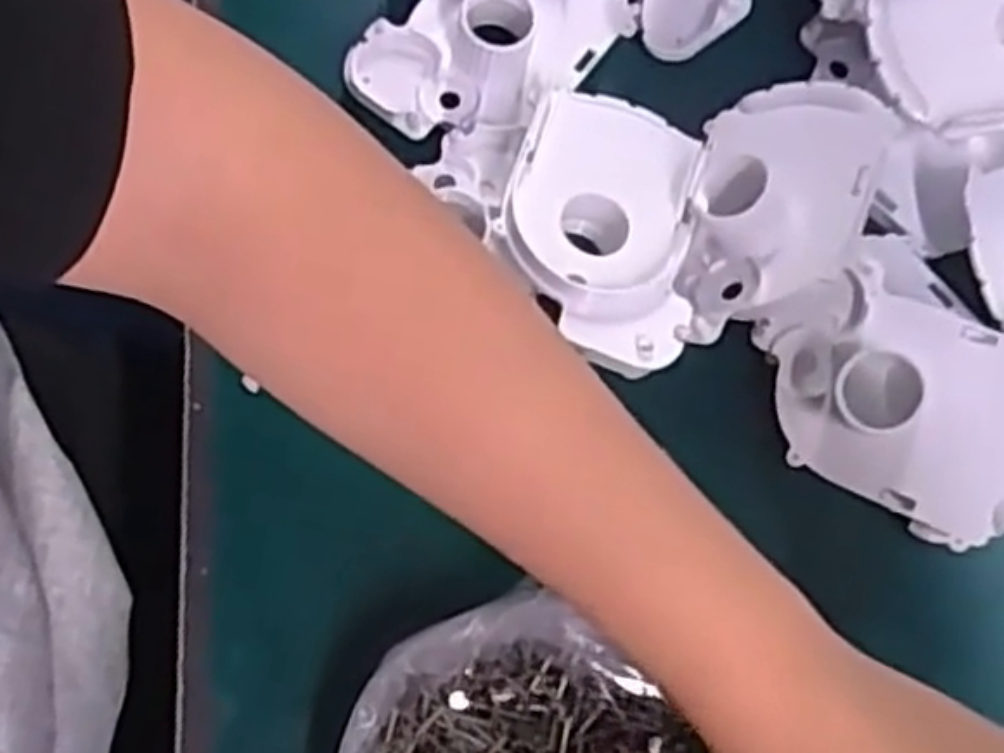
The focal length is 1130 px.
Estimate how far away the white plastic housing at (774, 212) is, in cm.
38.1
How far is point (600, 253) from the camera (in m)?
0.37
